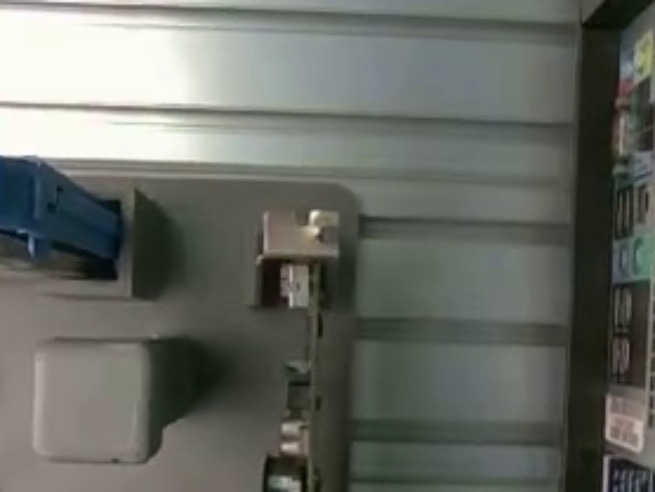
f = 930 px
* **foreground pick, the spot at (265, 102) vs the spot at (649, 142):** spot at (649, 142)
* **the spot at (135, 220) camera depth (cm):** 32
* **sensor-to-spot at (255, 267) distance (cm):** 32
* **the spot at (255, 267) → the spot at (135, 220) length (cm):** 4
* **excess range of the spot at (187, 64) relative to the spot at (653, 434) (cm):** 7
